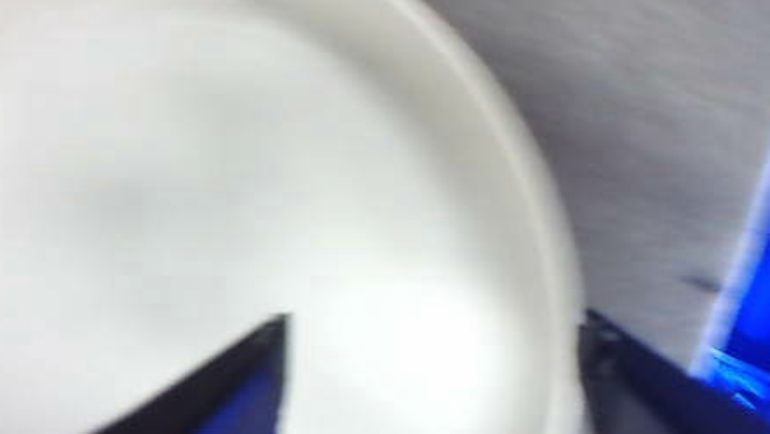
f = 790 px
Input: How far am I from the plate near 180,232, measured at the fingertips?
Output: The fingertips are 105mm from the plate near 180,232.
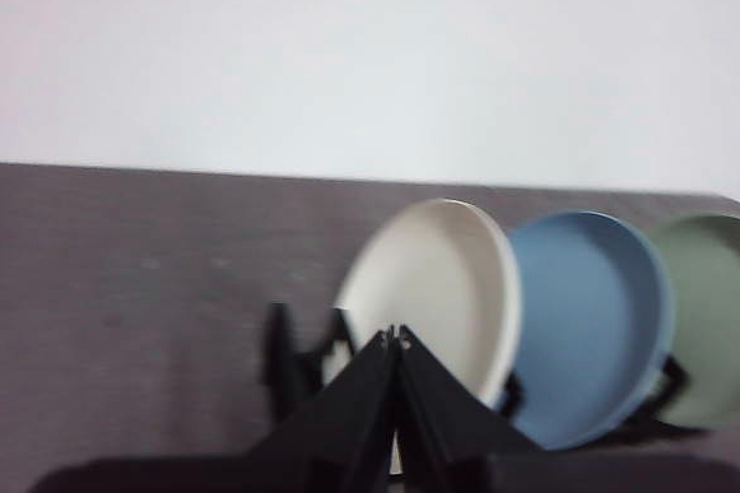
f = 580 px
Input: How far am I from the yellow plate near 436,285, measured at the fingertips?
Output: The fingertips are 321mm from the yellow plate near 436,285.
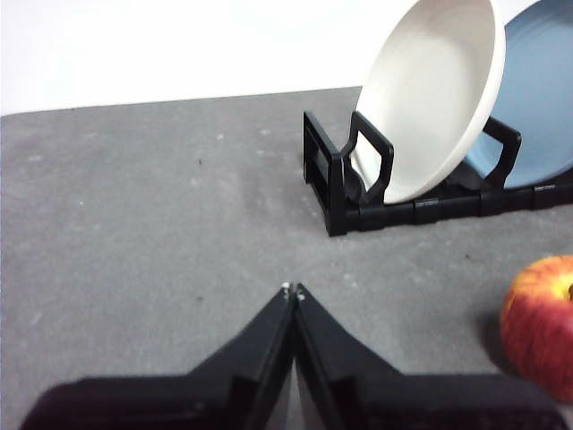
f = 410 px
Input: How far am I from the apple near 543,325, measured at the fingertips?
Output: The fingertips are 156mm from the apple near 543,325.
